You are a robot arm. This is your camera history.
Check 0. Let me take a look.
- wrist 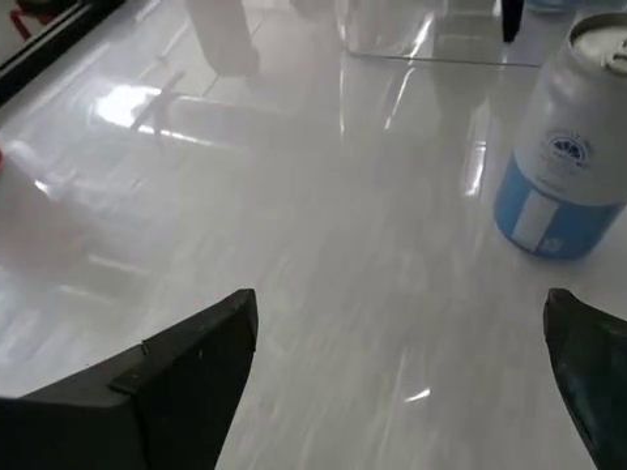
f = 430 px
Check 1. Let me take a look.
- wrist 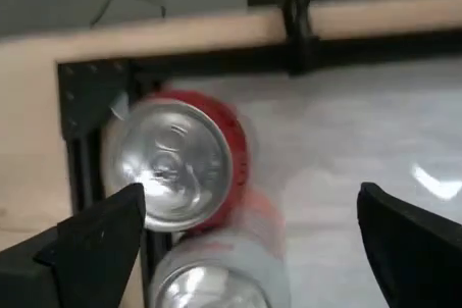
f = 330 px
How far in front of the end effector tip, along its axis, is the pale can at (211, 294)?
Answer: Around 1.6 centimeters to go.
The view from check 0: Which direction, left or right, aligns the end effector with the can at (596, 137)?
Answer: Right, judging by the image.
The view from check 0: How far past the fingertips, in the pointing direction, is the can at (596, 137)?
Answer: The can at (596, 137) is 8.7 centimeters ahead.
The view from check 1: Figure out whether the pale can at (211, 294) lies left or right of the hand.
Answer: For the pale can at (211, 294), it's left.
